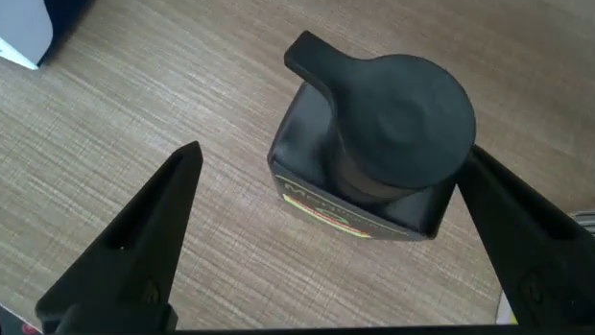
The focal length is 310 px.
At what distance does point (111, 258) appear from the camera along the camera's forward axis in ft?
0.23

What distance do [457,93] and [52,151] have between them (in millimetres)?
237

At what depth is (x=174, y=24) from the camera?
0.21 m

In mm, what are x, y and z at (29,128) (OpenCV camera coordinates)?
(-177, -26, 204)

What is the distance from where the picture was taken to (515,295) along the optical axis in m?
0.08

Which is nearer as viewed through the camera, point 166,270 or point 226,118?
point 166,270

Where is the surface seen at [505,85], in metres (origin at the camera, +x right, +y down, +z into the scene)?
(0.138, -0.054, 0.205)

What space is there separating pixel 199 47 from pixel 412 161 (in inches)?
7.52

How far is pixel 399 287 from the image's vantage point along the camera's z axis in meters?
0.18

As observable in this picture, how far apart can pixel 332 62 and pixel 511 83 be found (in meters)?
0.19

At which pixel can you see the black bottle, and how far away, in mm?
[377, 129], 66 mm

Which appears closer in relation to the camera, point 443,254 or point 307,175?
point 307,175

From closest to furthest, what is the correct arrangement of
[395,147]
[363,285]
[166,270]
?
1. [395,147]
2. [166,270]
3. [363,285]

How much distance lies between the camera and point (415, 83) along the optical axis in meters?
0.07

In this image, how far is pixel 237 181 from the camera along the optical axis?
0.20m

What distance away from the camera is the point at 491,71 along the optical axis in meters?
0.21

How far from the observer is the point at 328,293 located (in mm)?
186

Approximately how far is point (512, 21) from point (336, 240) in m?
0.19
